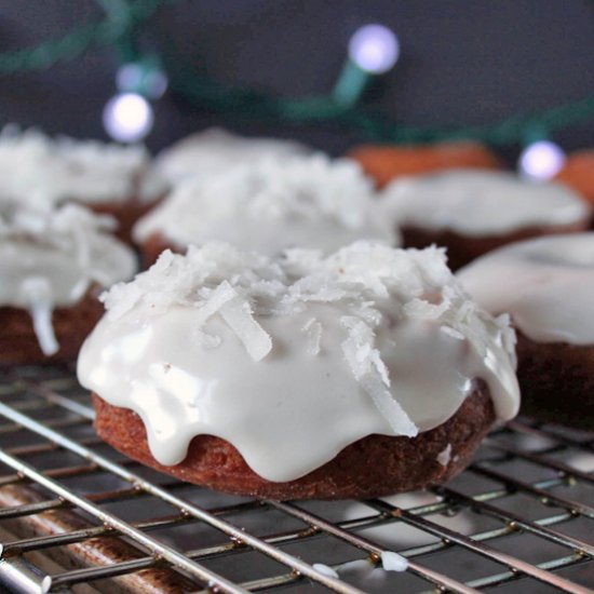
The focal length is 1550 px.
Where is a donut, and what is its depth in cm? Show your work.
Location: (298, 370)
Endpoints: (78, 364), (512, 374)
Size in the image = √((512 - 78)² + (374 - 364)²) = 434 px
True size ≈ 7.5 cm
Depth = focal length × true size / size in the image = 1550 × 7.5 / 434 = 26.8 cm
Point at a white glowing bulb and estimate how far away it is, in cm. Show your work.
Location: (127, 118)
Endpoints: (103, 117), (153, 118)
Size in the image = √((153 - 103)² + (118 - 117)²) = 50 px
True size ≈ 2.3 cm
Depth = focal length × true size / size in the image = 1550 × 2.3 / 50 = 71.3 cm
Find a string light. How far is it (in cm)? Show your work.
Location: (365, 62)
Endpoints: (338, 103), (388, 28)
Size in the image = √((388 - 338)² + (103 - 28)²) = 90 px
True size ≈ 4.1 cm
Depth = focal length × true size / size in the image = 1550 × 4.1 / 90 = 70.6 cm
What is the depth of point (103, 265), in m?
0.358
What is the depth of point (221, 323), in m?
0.267
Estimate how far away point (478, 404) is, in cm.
27.8
